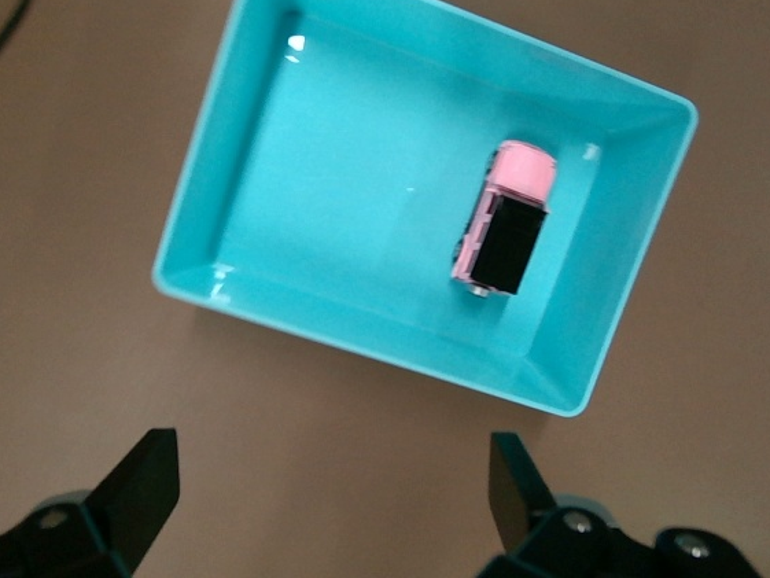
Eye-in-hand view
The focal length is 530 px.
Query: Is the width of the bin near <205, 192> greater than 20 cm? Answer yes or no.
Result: yes
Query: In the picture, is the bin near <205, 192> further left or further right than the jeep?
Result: left
